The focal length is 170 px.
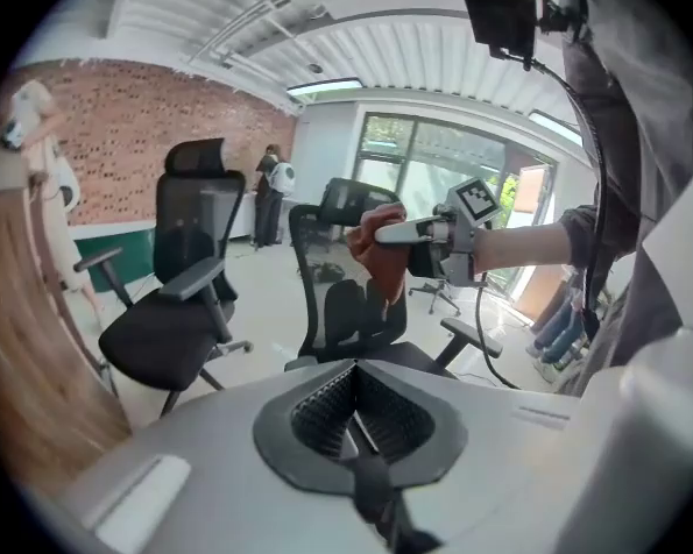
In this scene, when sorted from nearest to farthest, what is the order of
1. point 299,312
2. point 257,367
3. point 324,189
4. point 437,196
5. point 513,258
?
point 513,258
point 257,367
point 299,312
point 437,196
point 324,189

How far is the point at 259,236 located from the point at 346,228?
2361 millimetres

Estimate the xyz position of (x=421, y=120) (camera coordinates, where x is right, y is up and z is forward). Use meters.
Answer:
(1.204, 2.609, 2.175)

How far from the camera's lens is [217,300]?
496 millimetres

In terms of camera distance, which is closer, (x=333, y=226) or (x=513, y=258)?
(x=513, y=258)

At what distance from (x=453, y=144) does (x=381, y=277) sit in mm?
3317

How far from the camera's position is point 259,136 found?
235.4 centimetres

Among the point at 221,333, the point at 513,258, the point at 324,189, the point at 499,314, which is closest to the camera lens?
the point at 513,258

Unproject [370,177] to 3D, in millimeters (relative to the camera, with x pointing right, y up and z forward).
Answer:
(438, 1843, 2959)

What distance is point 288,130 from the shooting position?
2.793 meters

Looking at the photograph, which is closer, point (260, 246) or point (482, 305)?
point (482, 305)

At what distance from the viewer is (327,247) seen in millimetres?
605

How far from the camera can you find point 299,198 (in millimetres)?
3374

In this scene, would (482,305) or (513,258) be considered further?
(482,305)

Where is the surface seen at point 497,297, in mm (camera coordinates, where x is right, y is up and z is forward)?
(2702, -371, 2516)

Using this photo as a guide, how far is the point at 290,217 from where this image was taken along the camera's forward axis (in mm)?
558

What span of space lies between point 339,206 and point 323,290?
0.296 m

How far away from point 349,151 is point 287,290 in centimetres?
262.8

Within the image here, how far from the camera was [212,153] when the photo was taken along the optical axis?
51.1 centimetres

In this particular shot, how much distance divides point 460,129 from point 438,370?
339.1cm

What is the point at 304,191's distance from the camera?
328.7 centimetres

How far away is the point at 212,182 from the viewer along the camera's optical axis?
59.0cm

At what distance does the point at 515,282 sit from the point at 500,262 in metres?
3.634
